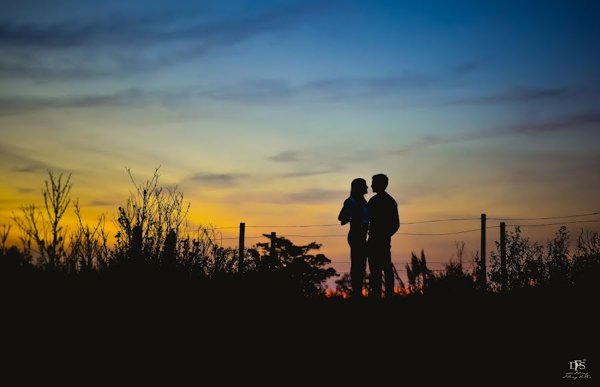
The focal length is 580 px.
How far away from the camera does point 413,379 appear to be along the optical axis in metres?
4.85

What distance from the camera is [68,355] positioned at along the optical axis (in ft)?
16.2

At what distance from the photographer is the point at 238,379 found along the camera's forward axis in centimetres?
479

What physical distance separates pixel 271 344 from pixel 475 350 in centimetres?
211

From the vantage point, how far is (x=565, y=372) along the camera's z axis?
5.01m

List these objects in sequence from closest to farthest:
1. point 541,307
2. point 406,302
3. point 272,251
point 541,307 < point 406,302 < point 272,251

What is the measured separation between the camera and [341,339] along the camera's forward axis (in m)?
6.52

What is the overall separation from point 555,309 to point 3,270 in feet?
23.1

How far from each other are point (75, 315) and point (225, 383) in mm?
1900

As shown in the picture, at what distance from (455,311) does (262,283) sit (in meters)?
3.27

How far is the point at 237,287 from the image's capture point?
905 cm

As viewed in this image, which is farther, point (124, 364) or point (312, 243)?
point (312, 243)

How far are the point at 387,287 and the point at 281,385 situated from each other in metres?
6.60

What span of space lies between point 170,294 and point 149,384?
2.52 metres

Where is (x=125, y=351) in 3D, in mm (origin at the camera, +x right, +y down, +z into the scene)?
(-1563, 1409, 5176)

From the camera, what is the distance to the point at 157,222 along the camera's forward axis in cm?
985

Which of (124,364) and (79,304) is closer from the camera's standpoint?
(124,364)

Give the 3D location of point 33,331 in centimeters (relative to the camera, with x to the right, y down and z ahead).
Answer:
(-238, 124, 518)

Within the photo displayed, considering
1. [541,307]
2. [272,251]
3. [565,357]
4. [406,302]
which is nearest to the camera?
[565,357]

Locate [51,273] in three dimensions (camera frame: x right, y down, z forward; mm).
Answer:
(-2714, 871, 6332)

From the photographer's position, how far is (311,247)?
71.4 feet

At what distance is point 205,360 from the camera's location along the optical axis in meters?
5.26

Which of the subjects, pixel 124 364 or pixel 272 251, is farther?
pixel 272 251
